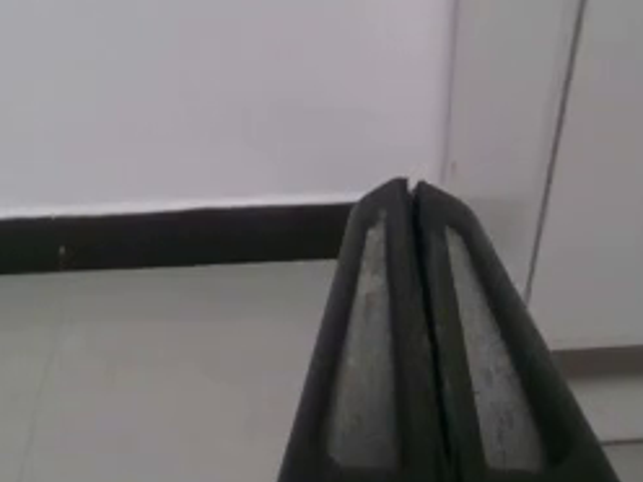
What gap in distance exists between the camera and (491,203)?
70.5 centimetres

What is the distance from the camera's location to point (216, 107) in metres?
0.852

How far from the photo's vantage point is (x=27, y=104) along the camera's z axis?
2.728 ft

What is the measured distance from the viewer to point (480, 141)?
729 mm

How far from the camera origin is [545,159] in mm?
575

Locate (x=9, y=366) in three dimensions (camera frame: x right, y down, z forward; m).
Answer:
(-0.320, 0.129, 0.865)

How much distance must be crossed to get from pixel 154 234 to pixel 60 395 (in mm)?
197

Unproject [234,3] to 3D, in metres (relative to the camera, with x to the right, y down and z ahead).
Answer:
(-0.082, -0.220, 0.787)

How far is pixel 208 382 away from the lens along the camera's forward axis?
85.6 cm

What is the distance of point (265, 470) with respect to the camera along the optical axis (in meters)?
0.763

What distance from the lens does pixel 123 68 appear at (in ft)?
2.682

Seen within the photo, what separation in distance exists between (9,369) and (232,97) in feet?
1.174

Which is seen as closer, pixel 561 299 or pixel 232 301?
pixel 561 299

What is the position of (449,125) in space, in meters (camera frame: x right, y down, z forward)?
(0.131, -0.118, 0.864)

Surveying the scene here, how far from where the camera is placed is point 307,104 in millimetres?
859

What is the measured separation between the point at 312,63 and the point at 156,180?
0.690 feet

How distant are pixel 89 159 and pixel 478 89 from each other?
40.7 centimetres

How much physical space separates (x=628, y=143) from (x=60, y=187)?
1.909 ft

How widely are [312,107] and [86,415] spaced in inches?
14.93

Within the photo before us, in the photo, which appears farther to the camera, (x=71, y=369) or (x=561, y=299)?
(x=71, y=369)
